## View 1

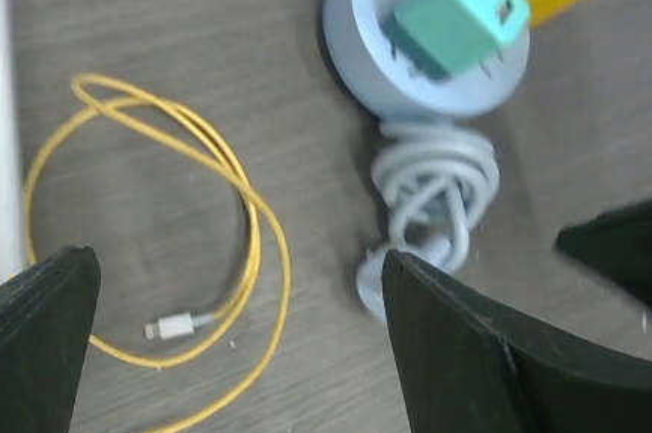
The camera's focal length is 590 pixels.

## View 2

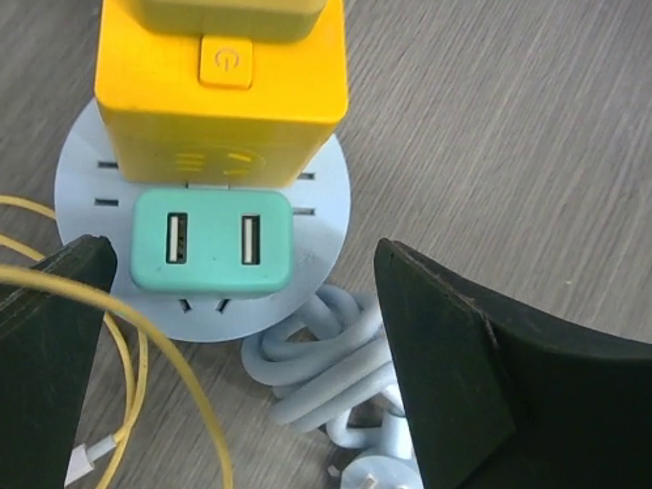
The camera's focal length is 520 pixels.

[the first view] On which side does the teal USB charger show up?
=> right
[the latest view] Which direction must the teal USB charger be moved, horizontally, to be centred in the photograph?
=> right
